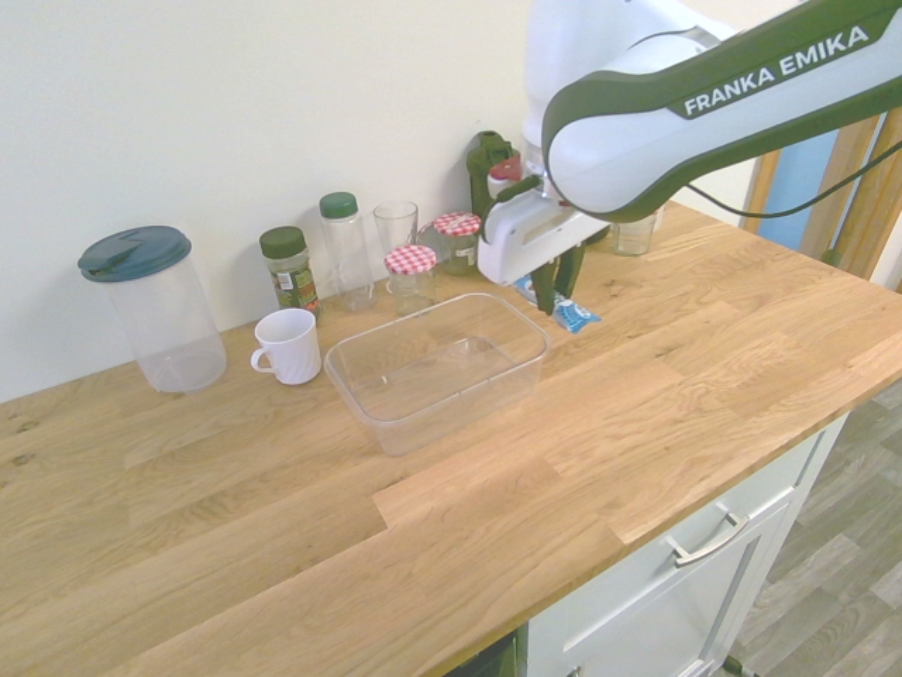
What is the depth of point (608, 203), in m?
0.36
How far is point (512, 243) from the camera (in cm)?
50.9
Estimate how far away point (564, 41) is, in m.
0.41
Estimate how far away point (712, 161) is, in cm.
31.6
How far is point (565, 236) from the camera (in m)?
0.56
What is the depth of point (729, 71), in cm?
28.5
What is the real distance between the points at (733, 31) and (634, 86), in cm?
12.9
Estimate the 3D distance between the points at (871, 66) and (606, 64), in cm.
19.7
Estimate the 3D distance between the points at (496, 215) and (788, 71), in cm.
25.8
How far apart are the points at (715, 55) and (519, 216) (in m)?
0.23
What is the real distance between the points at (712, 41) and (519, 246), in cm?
21.6
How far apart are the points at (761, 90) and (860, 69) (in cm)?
4.1
